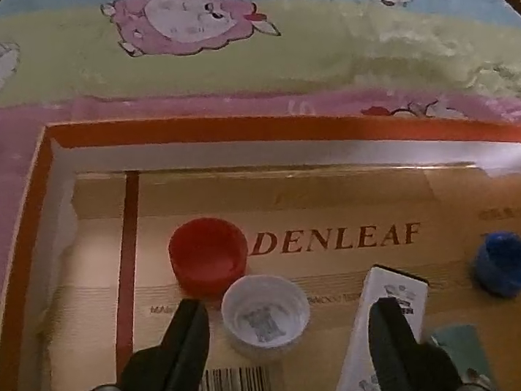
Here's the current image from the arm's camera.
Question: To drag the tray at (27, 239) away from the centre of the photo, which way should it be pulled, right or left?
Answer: left

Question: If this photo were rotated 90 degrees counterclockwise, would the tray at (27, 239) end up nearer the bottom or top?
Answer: bottom

